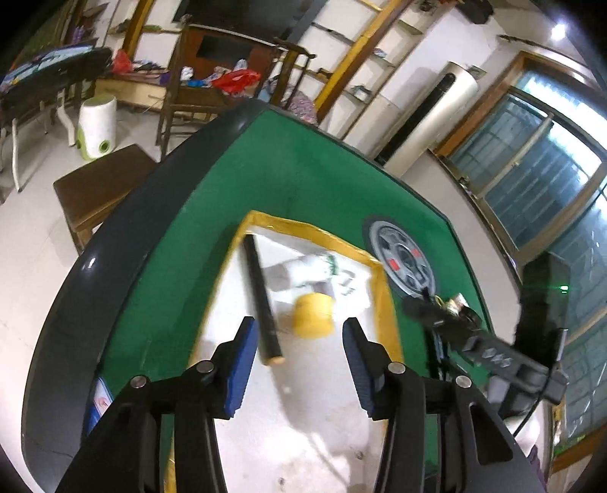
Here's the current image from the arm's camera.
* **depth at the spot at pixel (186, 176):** 27.1 cm
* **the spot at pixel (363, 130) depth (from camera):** 201.6 cm
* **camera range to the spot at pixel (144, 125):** 133.0 cm
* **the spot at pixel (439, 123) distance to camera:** 147.5 cm
